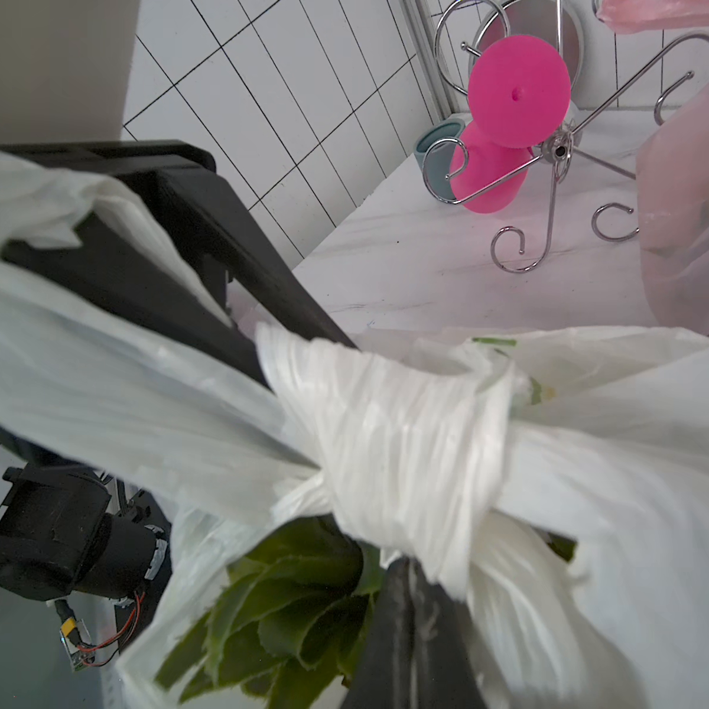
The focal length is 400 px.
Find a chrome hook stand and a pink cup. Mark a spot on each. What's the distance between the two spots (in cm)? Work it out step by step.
Chrome hook stand: at (555, 151), depth ≈ 32.8 cm
Pink cup: at (520, 75), depth ≈ 30.3 cm
Gap across the image ≈ 5.6 cm
Depth gap = 32.8 - 30.3 = 2.5 cm
Total distance = sqrt(gap across the image^2 + depth gap^2) = sqrt(5.6^2 + 2.5^2) = 6.1 cm
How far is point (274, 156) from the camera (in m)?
0.635
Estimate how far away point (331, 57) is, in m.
0.639
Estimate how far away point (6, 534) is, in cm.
29.6
